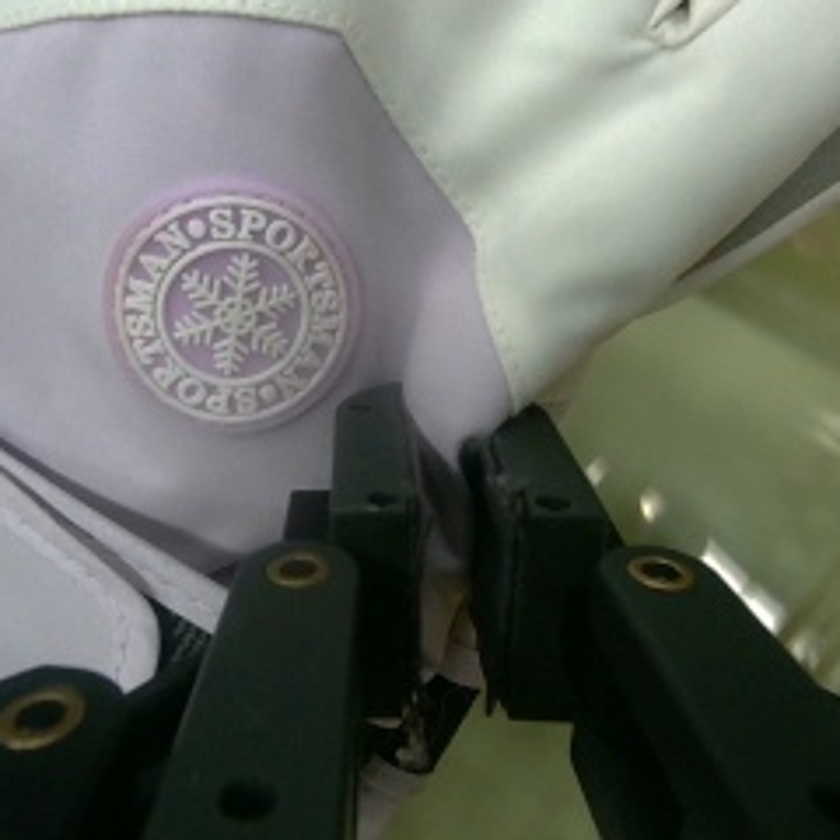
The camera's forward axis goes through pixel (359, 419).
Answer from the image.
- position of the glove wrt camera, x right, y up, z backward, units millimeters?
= (0, 27, -92)
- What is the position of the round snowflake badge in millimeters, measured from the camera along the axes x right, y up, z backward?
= (-15, 14, -91)
